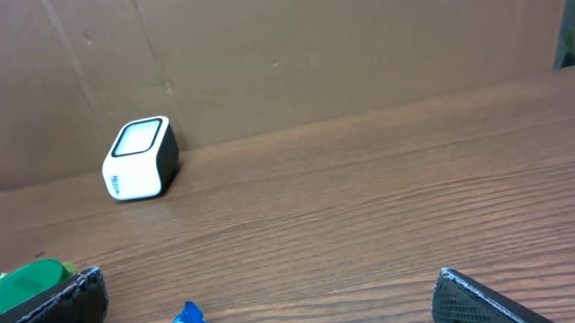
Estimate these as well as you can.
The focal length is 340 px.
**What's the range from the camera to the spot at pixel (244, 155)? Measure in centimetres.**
about 56.5 cm

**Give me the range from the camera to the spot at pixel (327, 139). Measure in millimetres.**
about 552 mm

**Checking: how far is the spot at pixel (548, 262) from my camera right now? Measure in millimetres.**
about 281 mm

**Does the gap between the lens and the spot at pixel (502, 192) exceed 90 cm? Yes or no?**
no

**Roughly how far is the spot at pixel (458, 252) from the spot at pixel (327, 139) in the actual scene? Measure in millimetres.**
about 286 mm

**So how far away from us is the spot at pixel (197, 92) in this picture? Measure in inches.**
about 23.3 in

